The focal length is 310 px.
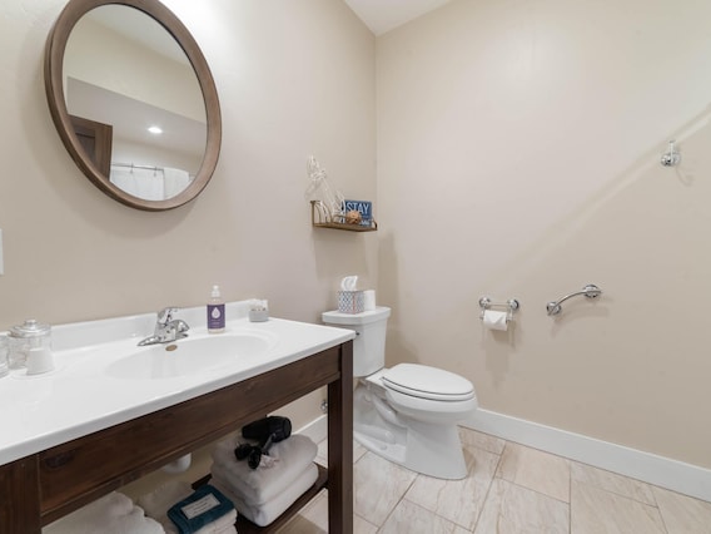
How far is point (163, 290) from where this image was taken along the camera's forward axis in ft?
3.57

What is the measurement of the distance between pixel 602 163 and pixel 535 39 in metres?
0.77

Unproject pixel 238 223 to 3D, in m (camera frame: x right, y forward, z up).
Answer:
(-0.51, 1.33, 0.19)

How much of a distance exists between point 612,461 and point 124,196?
2393mm

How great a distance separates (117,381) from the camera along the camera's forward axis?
0.66m

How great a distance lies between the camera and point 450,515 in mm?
1284

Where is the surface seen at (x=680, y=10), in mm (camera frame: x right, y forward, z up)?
(1410, 1413, 1115)

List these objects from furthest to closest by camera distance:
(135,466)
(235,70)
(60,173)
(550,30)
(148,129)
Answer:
(550,30), (235,70), (148,129), (60,173), (135,466)

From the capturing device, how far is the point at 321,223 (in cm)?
167

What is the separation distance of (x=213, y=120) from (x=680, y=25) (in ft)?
6.70

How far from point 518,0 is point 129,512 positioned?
271cm

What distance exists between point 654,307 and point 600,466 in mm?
829

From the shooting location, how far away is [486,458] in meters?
1.67

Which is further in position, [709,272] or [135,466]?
[709,272]

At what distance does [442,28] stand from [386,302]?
1818 millimetres

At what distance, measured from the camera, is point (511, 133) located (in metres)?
1.81

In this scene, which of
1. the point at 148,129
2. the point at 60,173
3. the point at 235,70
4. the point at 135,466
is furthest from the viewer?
the point at 235,70

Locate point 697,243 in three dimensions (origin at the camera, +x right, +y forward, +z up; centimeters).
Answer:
(148, 141, 10)

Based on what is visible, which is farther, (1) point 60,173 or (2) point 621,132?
(2) point 621,132

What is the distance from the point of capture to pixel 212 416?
68 cm

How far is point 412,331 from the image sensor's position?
85.2 inches

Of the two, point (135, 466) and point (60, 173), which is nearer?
point (135, 466)

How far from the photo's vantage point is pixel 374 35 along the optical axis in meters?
2.24
